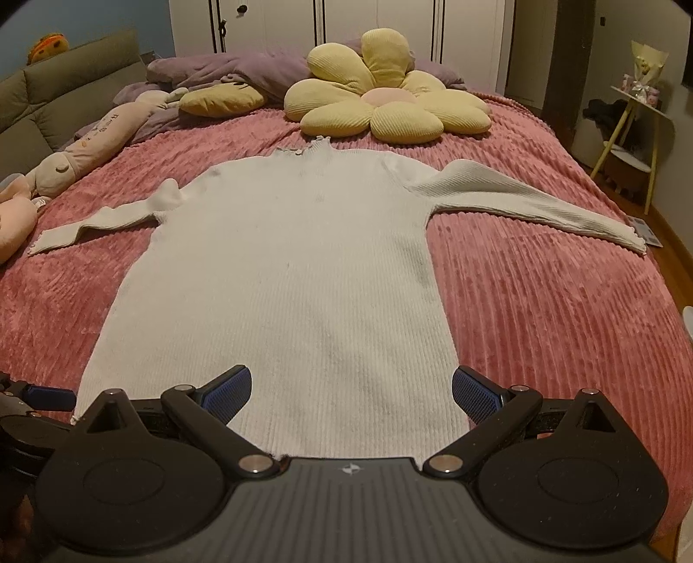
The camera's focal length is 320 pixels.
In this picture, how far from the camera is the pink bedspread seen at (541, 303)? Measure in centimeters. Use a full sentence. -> Along the camera's viewing axis, the pink bedspread seen at (541, 303) is 30.6 centimeters out.
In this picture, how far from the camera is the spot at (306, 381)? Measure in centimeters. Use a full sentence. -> Along the camera's viewing axis, the spot at (306, 381) is 26.3 centimeters out.
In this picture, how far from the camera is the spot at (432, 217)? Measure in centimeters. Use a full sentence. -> Along the camera's viewing axis, the spot at (432, 217) is 42.4 centimeters out.
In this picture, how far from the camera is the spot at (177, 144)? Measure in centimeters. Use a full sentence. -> Along the camera's viewing axis, the spot at (177, 144) is 74.8 centimeters out.
